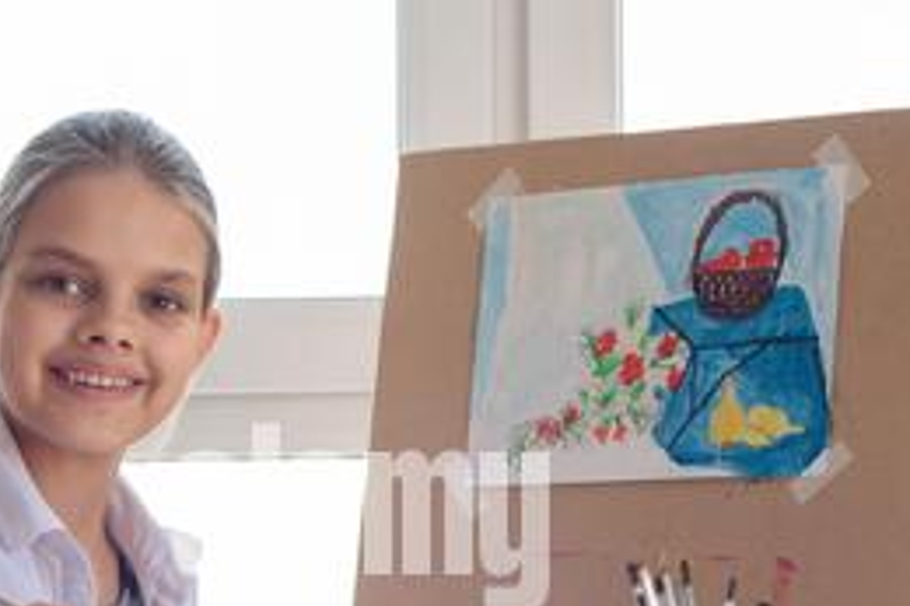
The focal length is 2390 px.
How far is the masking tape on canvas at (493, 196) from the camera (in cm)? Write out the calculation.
Endpoints: (469, 221), (519, 175)
Physical size ~ 5.4 cm
Size in the image = sqrt((519 - 469)**2 + (221 - 175)**2) = 68 px
Distance from the camera = focal length * physical size / size in the image = 2390 * 5.4 / 68 = 189.8 cm
